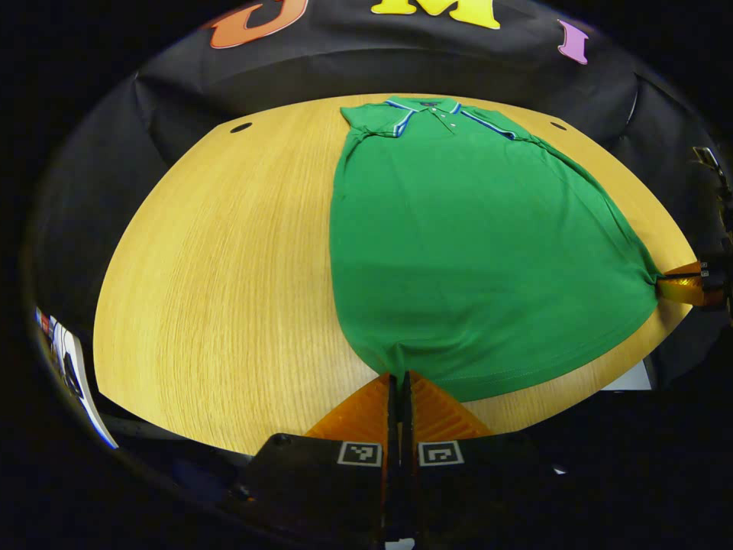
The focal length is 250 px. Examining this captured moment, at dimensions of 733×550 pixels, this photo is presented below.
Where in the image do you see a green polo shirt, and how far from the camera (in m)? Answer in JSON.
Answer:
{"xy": [466, 244], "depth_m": 0.188}

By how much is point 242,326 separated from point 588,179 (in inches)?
19.33

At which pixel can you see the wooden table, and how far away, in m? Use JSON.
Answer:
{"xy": [221, 290], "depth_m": 0.188}

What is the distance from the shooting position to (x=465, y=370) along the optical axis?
139mm

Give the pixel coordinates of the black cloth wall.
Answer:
(389, 65)

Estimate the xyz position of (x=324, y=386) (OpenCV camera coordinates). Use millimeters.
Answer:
(-30, 81, 143)

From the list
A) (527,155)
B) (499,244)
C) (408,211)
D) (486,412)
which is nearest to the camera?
(486,412)

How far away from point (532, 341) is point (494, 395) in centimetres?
5.4

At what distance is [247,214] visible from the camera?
0.235 m

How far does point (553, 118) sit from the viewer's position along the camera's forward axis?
436 mm

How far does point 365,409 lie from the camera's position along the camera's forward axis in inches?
3.89

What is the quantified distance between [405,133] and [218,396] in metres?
0.418

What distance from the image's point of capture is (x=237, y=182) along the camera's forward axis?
27.5cm

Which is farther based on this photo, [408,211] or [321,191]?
[321,191]

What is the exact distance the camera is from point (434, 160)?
25.7 centimetres

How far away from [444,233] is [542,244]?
0.321 feet

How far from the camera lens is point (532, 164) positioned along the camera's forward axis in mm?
254

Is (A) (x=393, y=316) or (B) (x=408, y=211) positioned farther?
(B) (x=408, y=211)

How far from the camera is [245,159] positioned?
31.2cm

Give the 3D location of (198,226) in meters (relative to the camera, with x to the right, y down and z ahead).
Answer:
(-0.204, -0.065, 0.237)
